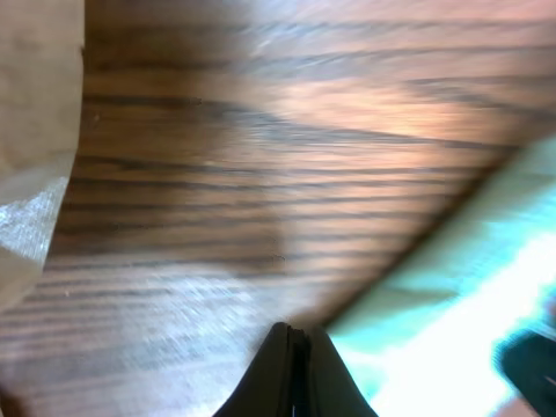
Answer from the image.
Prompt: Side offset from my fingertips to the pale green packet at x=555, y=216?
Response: Right by 7.4 centimetres.

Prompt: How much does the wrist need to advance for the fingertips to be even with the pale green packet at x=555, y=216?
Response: 2.4 centimetres.

